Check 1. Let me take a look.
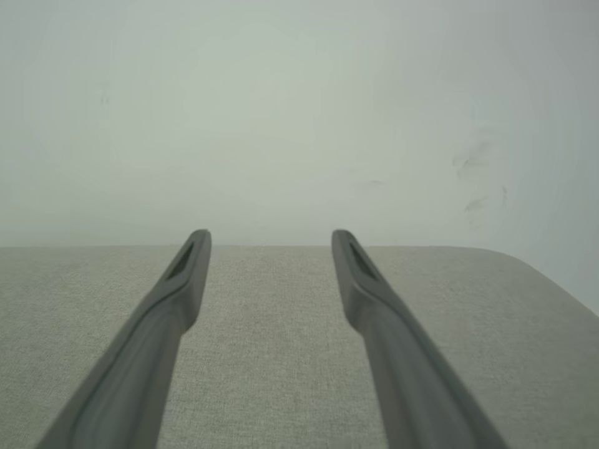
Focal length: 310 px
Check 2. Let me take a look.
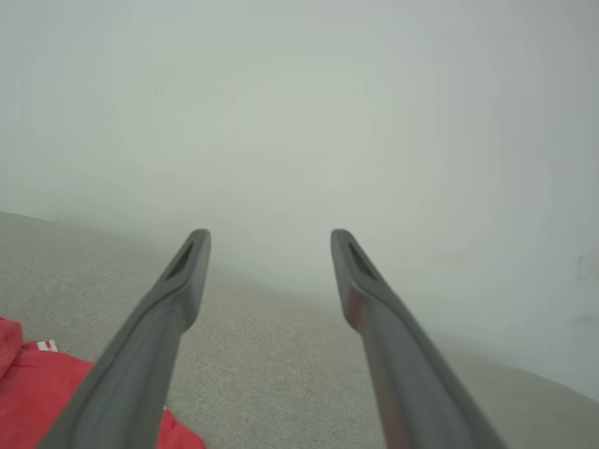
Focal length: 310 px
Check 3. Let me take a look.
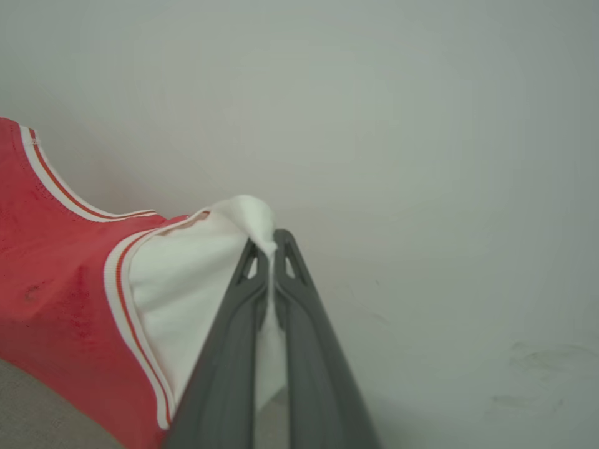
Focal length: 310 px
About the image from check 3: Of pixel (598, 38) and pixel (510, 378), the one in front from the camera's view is pixel (598, 38).
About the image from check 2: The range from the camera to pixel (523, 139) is 0.427 meters.
